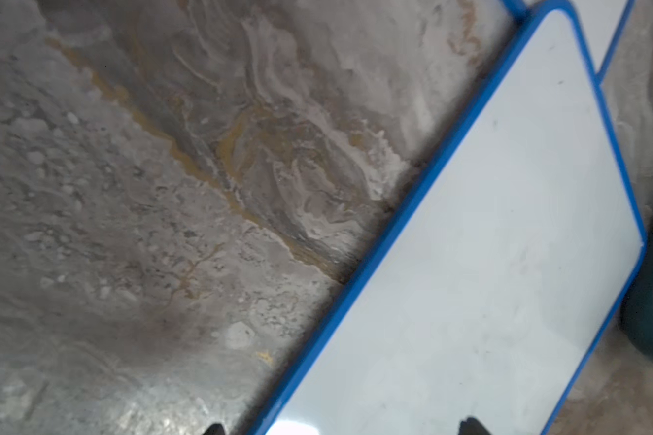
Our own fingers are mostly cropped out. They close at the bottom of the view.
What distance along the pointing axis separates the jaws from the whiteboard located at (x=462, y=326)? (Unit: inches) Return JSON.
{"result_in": 3.2}
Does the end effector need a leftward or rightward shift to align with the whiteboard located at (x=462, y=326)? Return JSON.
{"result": "right"}
